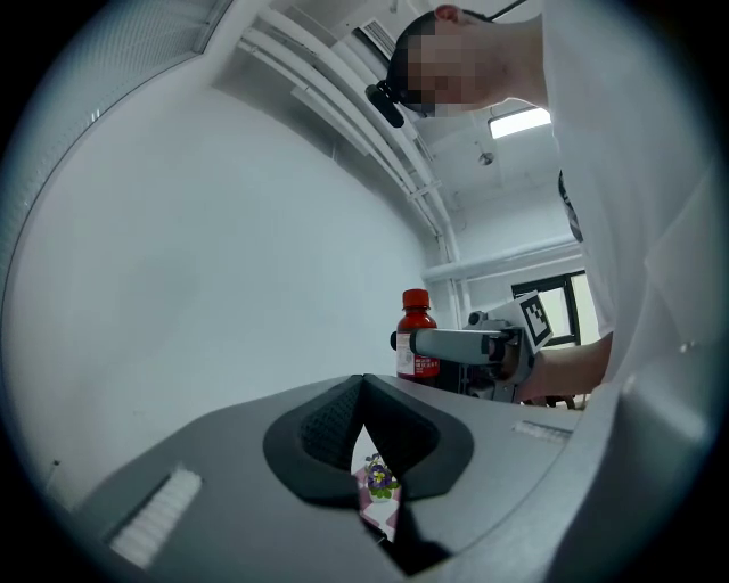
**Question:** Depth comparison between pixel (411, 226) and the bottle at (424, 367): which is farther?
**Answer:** pixel (411, 226)

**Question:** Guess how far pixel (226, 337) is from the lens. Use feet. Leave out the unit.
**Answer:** 1.7

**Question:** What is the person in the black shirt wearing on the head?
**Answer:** The shirt is white rather than black, and the person is wearing a dark device strapped to the head.

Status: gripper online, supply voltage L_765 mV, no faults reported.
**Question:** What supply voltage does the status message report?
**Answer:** The reported supply voltage is L_765 mV.

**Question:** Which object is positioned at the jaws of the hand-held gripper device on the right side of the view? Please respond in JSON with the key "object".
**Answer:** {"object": "bottle"}

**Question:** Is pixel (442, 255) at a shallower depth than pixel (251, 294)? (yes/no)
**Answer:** No.

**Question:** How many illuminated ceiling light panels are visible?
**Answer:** One illuminated ceiling light panel is visible.

